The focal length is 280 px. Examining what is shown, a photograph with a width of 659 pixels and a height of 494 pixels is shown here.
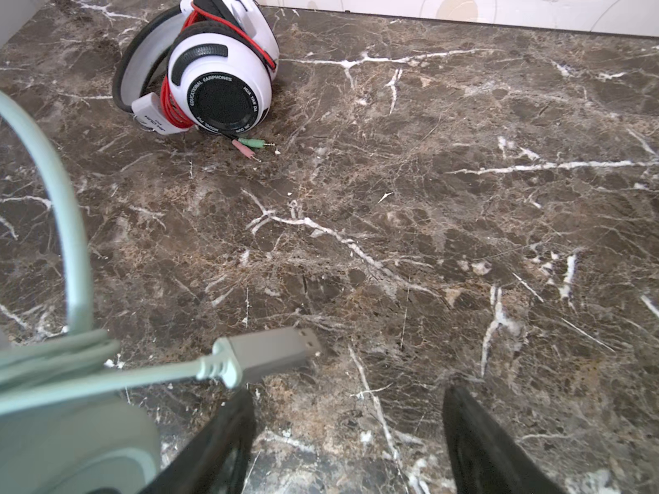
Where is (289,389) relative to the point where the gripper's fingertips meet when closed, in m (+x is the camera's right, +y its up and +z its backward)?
(-0.038, -0.060, -0.137)

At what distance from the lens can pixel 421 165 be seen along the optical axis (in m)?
0.283

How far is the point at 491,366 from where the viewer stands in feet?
0.683

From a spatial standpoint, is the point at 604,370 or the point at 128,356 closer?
the point at 604,370

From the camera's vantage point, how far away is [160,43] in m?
0.396

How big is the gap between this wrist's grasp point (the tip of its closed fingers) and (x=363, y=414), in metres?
0.141

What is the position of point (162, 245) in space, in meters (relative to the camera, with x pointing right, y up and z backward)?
(-0.172, 0.002, -0.305)

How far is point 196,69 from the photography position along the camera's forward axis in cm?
26.2

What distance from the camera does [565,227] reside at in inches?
9.19

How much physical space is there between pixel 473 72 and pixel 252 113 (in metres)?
0.261

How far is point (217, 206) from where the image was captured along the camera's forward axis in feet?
1.018

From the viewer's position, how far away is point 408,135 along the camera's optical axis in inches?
11.78

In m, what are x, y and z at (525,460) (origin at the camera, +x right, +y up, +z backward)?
(0.045, -0.046, -0.061)

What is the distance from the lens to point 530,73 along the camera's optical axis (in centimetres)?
30.0

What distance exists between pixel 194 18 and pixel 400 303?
0.362 m

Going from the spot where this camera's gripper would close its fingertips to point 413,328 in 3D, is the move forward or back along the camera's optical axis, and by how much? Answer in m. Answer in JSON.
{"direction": "forward", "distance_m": 0.134}

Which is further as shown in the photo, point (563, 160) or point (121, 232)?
point (121, 232)

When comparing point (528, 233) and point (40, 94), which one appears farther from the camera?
point (40, 94)

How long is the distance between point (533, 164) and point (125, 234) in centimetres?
43.4

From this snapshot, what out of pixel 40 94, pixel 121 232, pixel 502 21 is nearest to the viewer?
pixel 121 232

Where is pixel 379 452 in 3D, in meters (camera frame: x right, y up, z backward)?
(0.038, -0.142, -0.204)

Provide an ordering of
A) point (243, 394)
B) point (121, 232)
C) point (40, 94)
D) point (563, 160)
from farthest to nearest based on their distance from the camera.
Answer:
point (40, 94) > point (121, 232) > point (563, 160) > point (243, 394)

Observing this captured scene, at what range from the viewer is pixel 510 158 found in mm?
267

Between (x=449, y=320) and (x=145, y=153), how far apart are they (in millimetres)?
390

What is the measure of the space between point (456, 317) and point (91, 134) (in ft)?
1.606

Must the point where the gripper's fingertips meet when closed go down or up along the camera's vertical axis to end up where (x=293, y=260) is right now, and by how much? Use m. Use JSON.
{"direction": "up", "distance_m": 0.037}

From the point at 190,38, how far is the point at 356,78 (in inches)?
7.17
